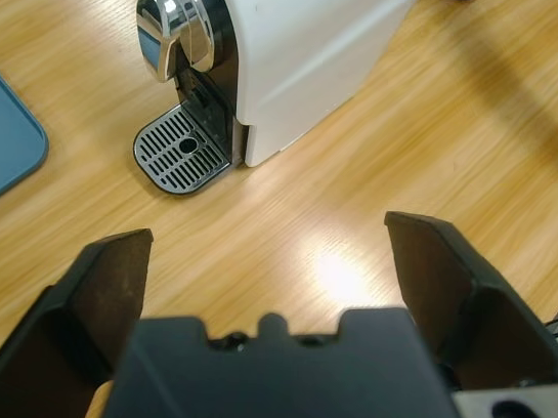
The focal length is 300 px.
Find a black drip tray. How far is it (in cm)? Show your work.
Pixel: (176, 153)
Opposite edges: (150, 123), (203, 184)
Size in the image = sqrt((203 - 150)^2 + (184 - 123)^2) = 81 px
Physical size: about 8.4 cm
Distance = focal length * physical size / size in the image = 300 * 8.4 / 81 = 31.1 cm
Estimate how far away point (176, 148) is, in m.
0.316
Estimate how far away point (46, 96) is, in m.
0.329
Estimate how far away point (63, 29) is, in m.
0.342
